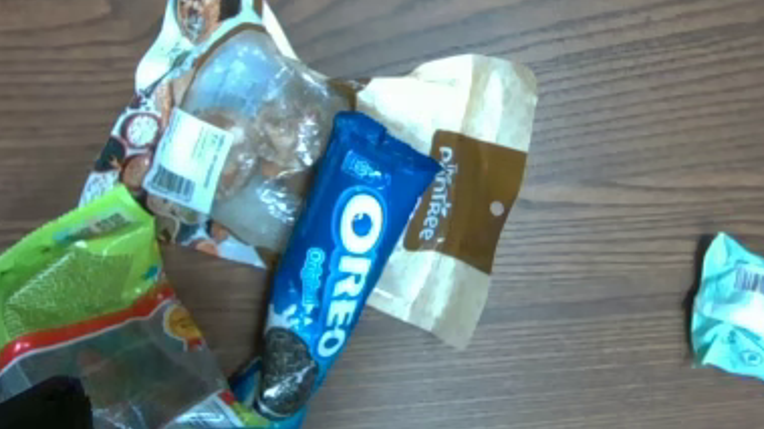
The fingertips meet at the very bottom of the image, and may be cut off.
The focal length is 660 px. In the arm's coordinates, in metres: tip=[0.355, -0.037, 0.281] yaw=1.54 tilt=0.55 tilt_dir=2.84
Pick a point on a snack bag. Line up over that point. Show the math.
Snack bag: at (71, 313)
Spot straight below the gripper: (348, 286)
Error right in the image ≈ -0.131 m
Error up in the image ≈ -0.013 m
Image right, in the arm's axes = (cos(yaw), sin(yaw)) = (cos(1.54), sin(1.54)) = (0.031, 1.000)
Image up, in the arm's axes = (-sin(yaw), cos(yaw)) = (-1.000, 0.031)
Move = error right × image right + error up × image up = -0.131 × (0.031, 1.000) + (-0.013) × (-1.000, 0.031) = (0.009, -0.131) m
Target = tip + move = (0.355, -0.037) + (0.009, -0.131) = (0.364, -0.168) m
Length of the move = √(0.009² + (-0.131)²) = 0.131 m
Lined up already (within 0.02 m)? 0.131 ≥ 0.02, so no
